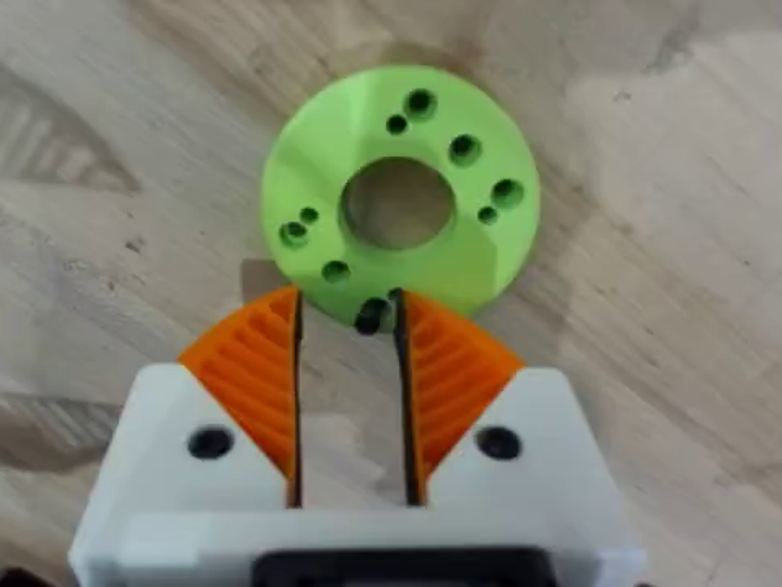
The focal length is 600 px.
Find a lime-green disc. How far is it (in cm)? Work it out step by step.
Location: (401, 111)
Edge pixels: (262, 204), (538, 180)
Span in pixels = √((538 − 262)² + (204 − 180)²) = 277 px
Physical span ≈ 8.5 cm
Depth = focal length × physical span ÷ span in pixels = 600 × 8.5 ÷ 277 = 18.4 cm
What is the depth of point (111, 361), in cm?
24.4
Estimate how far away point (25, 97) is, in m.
0.200
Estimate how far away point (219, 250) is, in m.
0.218
